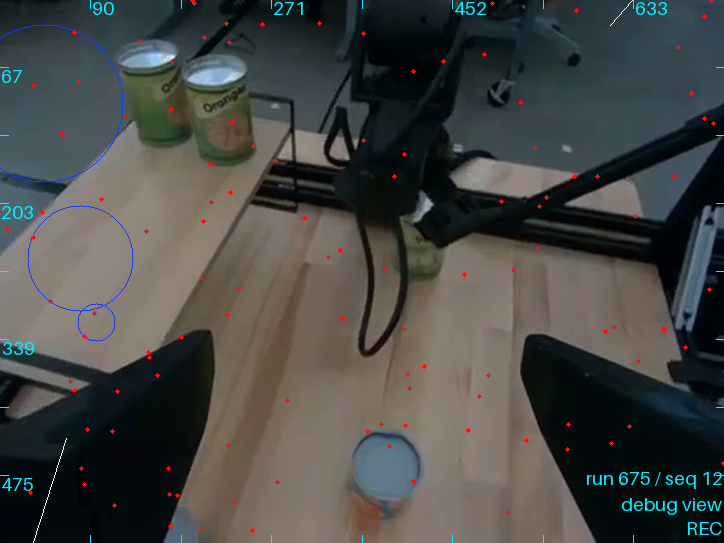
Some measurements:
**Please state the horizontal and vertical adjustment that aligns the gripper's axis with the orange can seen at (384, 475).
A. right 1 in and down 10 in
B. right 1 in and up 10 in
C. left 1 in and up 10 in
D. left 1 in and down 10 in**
A. right 1 in and down 10 in

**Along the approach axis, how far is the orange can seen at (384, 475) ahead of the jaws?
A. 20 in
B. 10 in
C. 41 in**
B. 10 in

